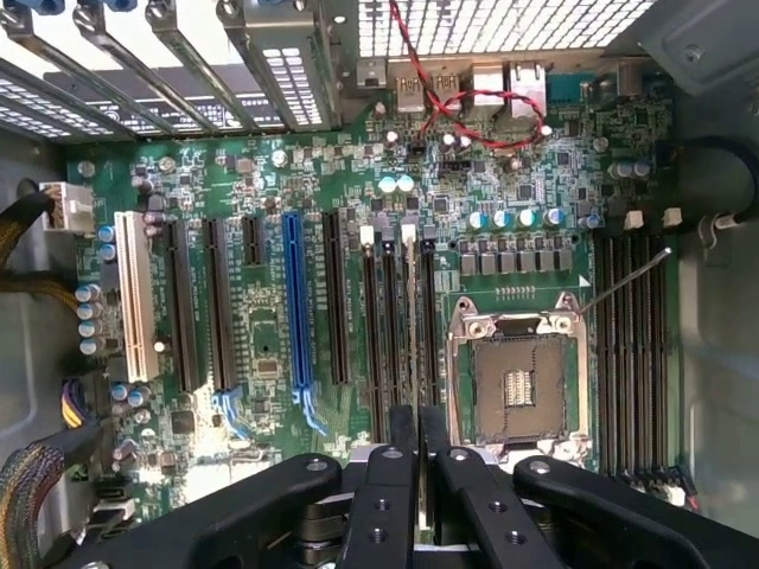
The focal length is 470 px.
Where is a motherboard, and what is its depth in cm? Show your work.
Pixel: (288, 281)
Endpoints: (79, 326), (637, 265)
Apparent span = √((637 − 79)² + (326 − 265)²) = 561 px
Actual span ≈ 29.7 cm
Distance from the camera = focal length × actual span / apparent span = 470 × 29.7 / 561 = 24.9 cm
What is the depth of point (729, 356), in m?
0.225
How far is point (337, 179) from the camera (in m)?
0.248
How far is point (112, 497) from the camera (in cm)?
24.6
